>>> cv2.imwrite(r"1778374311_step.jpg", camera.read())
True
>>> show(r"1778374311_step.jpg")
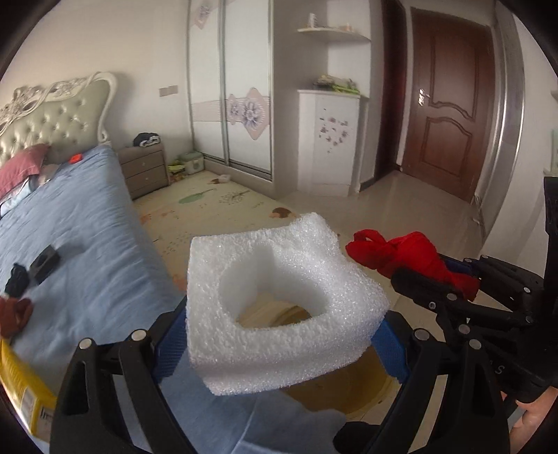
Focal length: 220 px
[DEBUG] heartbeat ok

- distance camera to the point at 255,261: 117 millimetres
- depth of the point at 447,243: 1087 millimetres
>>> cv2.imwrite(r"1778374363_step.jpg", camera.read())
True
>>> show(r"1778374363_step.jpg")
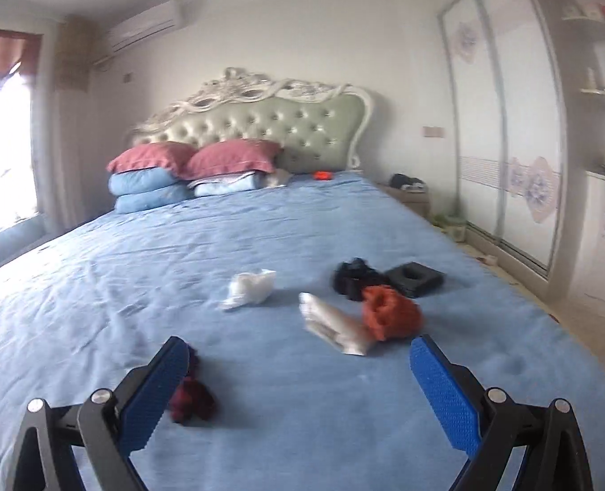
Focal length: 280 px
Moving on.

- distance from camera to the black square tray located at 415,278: 366 millimetres
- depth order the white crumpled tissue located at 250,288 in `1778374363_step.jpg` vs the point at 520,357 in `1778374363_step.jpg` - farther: the white crumpled tissue located at 250,288 in `1778374363_step.jpg`
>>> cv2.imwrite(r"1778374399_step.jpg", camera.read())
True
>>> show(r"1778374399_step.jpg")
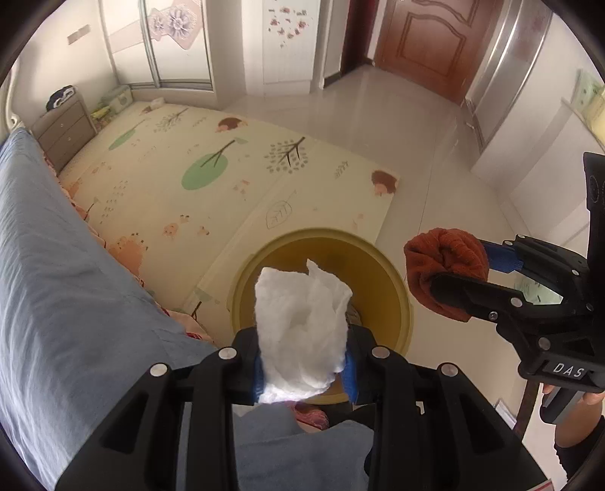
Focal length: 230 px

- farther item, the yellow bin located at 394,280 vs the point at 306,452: the yellow bin located at 394,280
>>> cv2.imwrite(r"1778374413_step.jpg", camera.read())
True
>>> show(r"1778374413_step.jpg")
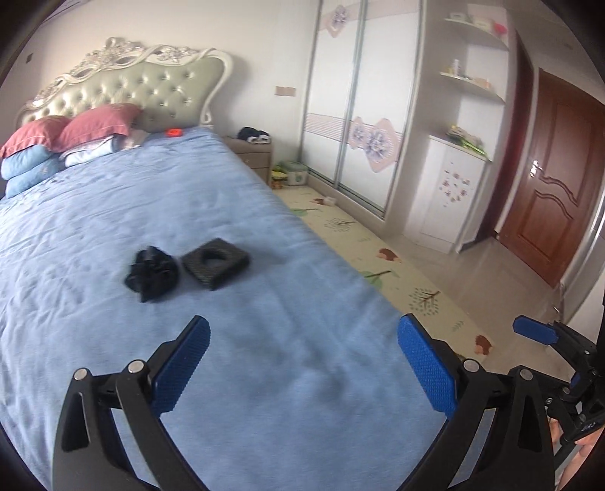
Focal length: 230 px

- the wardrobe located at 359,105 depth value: 1401 millimetres
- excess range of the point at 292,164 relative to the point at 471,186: 957 millimetres
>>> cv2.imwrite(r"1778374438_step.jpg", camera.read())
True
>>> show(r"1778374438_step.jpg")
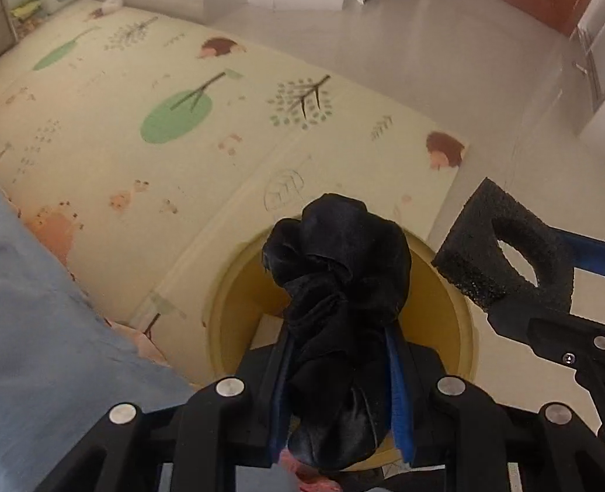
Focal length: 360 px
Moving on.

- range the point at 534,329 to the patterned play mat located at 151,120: 930 millimetres
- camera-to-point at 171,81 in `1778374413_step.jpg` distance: 1186 millimetres
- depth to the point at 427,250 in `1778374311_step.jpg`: 122 millimetres
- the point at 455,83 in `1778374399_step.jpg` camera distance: 1337 millimetres
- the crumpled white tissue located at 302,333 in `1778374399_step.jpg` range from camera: 85 millimetres
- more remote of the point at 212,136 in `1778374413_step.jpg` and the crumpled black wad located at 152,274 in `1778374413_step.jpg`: the point at 212,136 in `1778374413_step.jpg`
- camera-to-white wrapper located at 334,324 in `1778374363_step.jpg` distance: 249 millimetres
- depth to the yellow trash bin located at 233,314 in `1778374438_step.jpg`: 405 millimetres
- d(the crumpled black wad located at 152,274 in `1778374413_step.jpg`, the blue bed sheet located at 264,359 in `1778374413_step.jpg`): 161 millimetres
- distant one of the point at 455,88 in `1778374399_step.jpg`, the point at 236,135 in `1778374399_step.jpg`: the point at 455,88 in `1778374399_step.jpg`
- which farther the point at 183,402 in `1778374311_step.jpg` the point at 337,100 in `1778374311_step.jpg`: the point at 337,100 in `1778374311_step.jpg`
